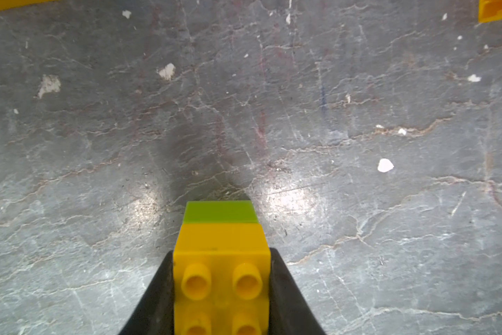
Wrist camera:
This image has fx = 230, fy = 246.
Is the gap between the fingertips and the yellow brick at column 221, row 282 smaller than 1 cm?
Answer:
no
